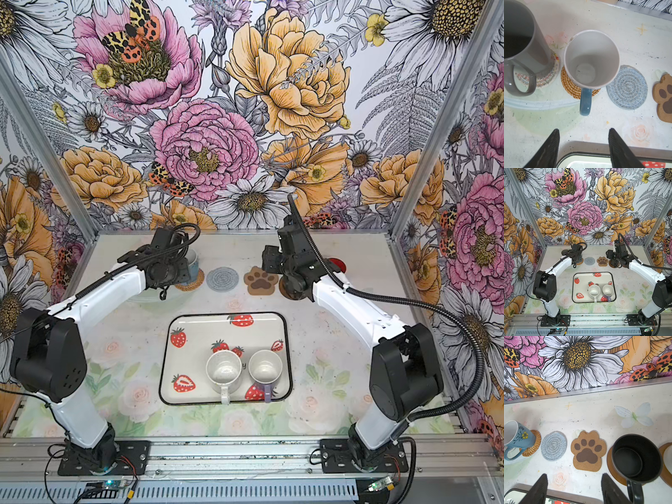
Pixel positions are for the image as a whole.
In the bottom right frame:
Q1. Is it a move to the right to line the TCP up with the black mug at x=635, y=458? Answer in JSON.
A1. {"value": true}

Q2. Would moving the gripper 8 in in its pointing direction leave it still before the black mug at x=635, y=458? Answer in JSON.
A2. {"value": false}

